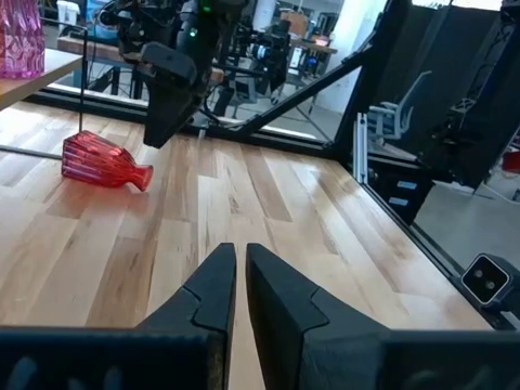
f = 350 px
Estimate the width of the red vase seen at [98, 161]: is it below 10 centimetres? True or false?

true

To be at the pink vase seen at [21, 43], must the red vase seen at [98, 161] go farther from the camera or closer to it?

closer

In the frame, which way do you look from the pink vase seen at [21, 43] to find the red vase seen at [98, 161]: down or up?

down

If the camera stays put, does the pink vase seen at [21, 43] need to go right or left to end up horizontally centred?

right

